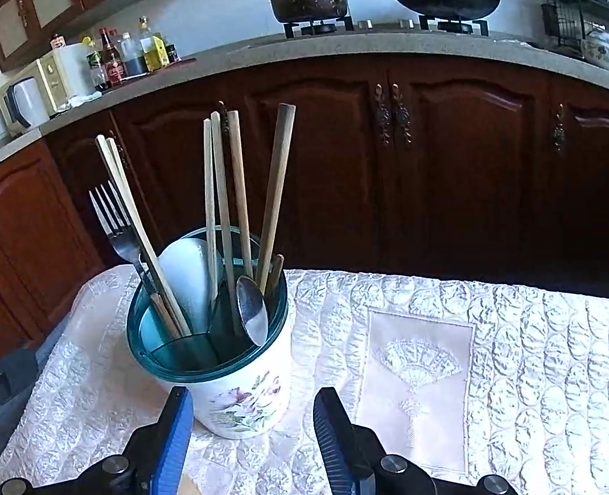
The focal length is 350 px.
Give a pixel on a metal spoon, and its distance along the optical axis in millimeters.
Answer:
[251, 303], 196 millimeters

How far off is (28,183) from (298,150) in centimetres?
96.3

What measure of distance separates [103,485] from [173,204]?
1.117 metres

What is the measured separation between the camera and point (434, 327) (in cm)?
29.9

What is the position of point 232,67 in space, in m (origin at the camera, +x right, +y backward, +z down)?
(-0.156, -0.775, -0.451)

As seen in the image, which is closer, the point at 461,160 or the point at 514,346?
the point at 514,346

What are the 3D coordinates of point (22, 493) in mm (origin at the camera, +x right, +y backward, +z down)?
(-66, -48, 57)

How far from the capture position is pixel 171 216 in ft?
3.677

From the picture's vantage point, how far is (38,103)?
104.6cm

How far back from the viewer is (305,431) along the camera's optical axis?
0.871ft

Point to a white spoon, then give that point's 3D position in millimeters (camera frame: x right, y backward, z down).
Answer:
(186, 269), at (-92, -265, 16)

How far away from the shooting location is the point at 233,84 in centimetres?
81.7

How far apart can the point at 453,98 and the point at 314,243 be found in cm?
57.6

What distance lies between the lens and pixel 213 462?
0.246m

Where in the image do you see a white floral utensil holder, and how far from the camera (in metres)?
(238, 377), 0.202 metres

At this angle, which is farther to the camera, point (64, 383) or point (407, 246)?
point (407, 246)

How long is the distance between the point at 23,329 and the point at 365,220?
1.231m

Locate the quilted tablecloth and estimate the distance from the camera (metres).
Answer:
(528,360), 0.262 metres

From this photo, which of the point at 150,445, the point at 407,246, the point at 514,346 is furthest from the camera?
the point at 407,246

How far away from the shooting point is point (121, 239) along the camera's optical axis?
239 millimetres

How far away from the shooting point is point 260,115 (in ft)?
2.804

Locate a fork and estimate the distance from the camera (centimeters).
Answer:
[119, 234], 23.7 centimeters
